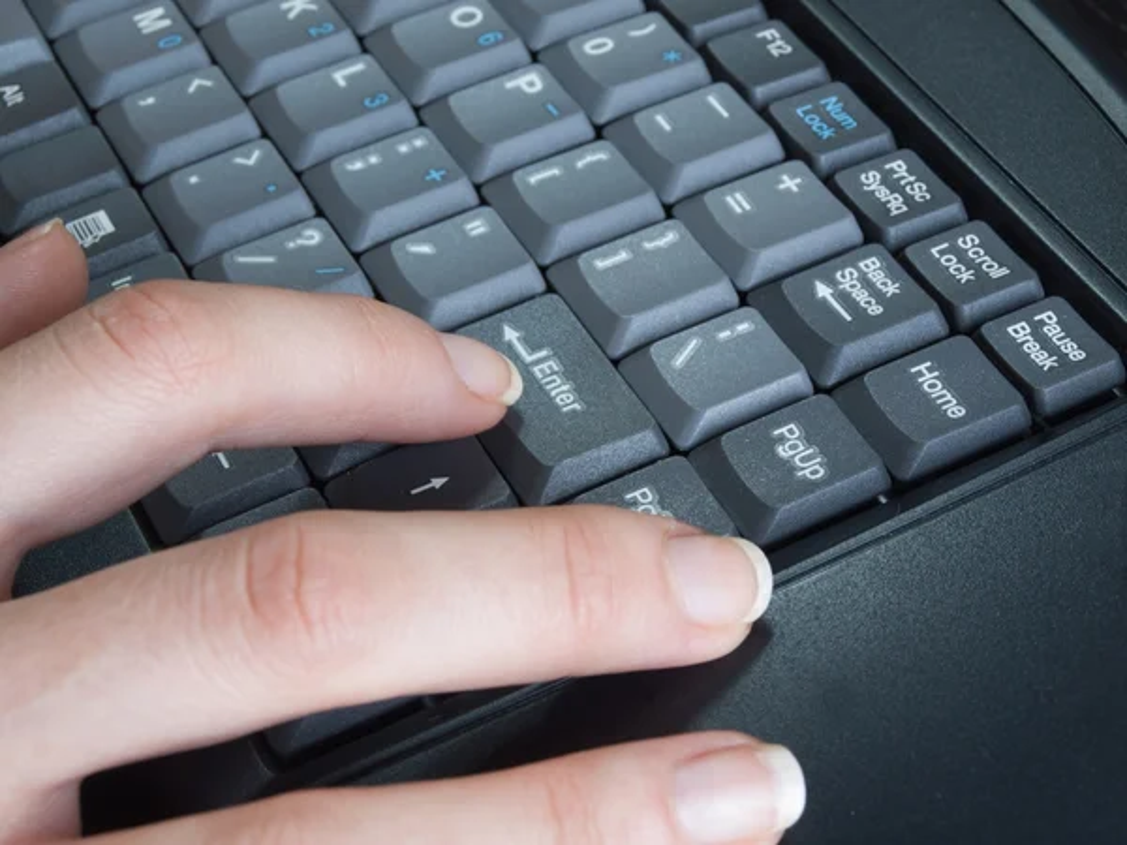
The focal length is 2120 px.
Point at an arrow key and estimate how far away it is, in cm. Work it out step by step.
Location: (425, 481)
Endpoints: (325, 489), (504, 479)
Apparent span = √((504 - 325)² + (489 - 479)²) = 179 px
True span ≈ 1.7 cm
Distance = focal length · true span / apparent span = 2120 · 1.7 / 179 = 20.1 cm
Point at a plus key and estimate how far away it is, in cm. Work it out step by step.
Location: (771, 224)
Endpoints: (677, 216), (855, 220)
Apparent span = √((855 - 677)² + (220 - 216)²) = 178 px
True span ≈ 1.8 cm
Distance = focal length · true span / apparent span = 2120 · 1.8 / 178 = 21.4 cm
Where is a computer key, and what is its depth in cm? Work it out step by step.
Location: (564, 408)
Endpoints: (519, 307), (596, 485)
Apparent span = √((596 - 519)² + (485 - 307)²) = 194 px
True span ≈ 1.9 cm
Distance = focal length · true span / apparent span = 2120 · 1.9 / 194 = 20.8 cm
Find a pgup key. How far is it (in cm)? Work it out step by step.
Location: (791, 470)
Endpoints: (705, 481), (879, 459)
Apparent span = √((879 - 705)² + (481 - 459)²) = 175 px
True span ≈ 1.7 cm
Distance = focal length · true span / apparent span = 2120 · 1.7 / 175 = 20.6 cm
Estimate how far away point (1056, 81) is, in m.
0.229
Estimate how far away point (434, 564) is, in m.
0.185
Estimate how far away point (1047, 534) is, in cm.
19.9
